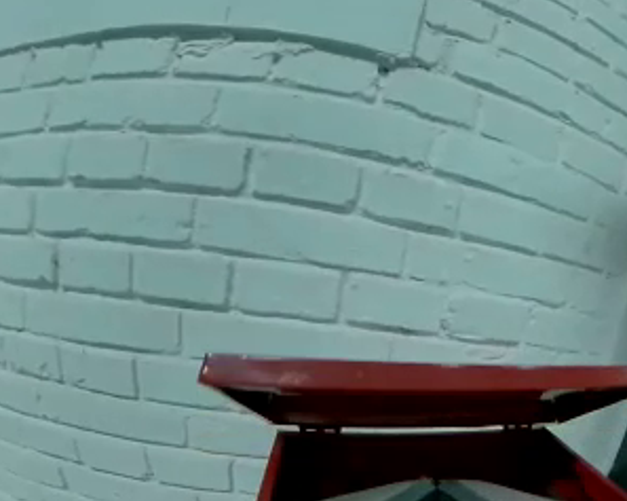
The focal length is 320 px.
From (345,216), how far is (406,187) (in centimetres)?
7.6

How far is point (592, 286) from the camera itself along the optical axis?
327 millimetres

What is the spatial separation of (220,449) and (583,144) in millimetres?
629

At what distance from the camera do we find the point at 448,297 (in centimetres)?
34.7

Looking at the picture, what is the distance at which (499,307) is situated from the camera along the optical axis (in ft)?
1.12

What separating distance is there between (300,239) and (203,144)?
151mm

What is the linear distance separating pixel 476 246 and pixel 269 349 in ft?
0.89

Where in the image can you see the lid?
(435, 385)

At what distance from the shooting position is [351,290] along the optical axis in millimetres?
356

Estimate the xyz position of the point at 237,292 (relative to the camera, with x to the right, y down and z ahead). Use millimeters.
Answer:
(-85, 45, 366)

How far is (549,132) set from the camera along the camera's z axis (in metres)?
0.33

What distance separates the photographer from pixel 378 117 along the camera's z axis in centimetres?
35.1

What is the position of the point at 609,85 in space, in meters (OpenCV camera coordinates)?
(0.395, -0.270, 0.321)

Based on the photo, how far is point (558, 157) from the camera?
0.33 meters

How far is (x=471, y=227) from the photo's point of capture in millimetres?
343
